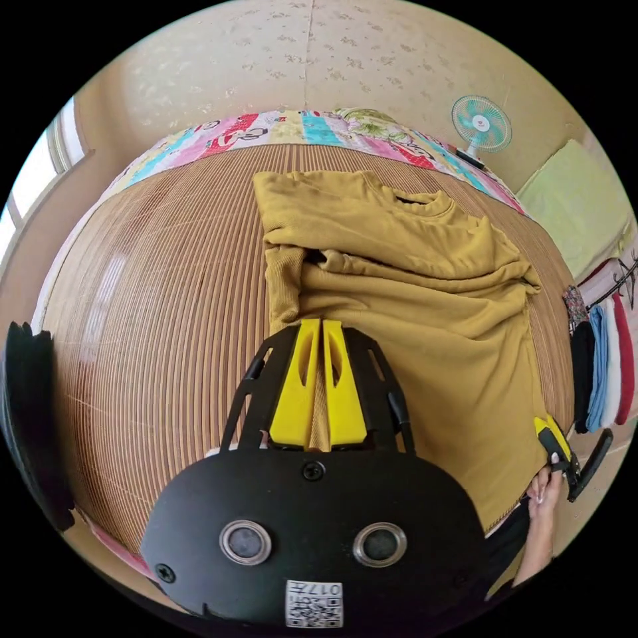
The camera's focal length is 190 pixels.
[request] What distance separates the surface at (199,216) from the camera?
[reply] 201 millimeters
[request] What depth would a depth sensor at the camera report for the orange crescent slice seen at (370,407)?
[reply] not in view
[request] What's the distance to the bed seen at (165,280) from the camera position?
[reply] 159 millimeters
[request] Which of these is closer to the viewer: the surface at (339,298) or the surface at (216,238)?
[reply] the surface at (339,298)
